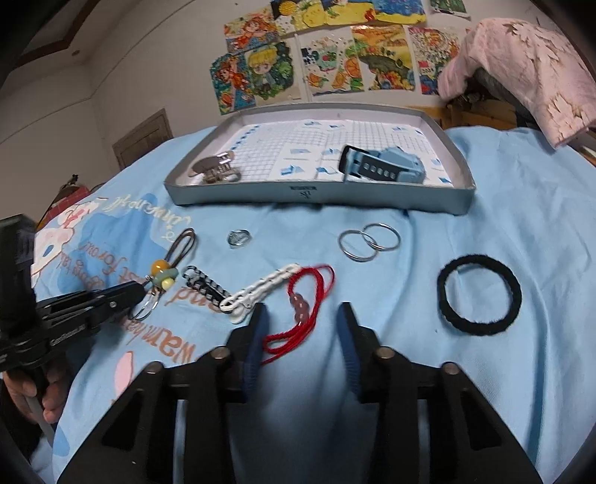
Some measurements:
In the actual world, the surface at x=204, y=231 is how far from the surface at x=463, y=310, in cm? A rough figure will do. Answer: They're about 22 centimetres apart.
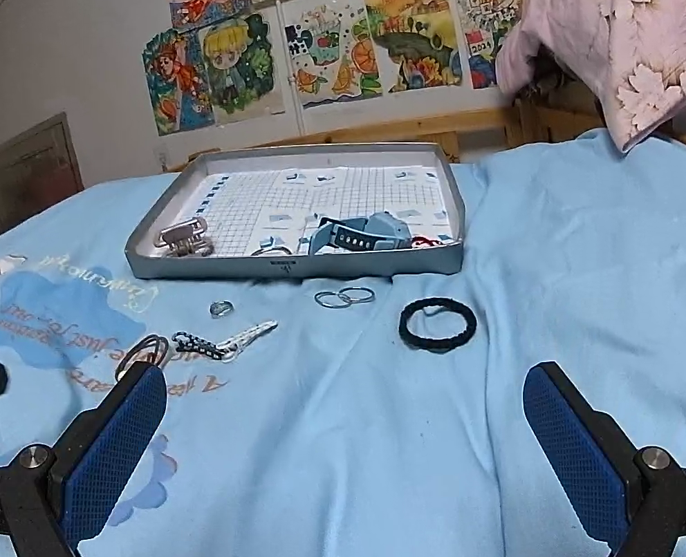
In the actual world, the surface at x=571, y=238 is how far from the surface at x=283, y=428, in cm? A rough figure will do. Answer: They're about 25 centimetres apart.
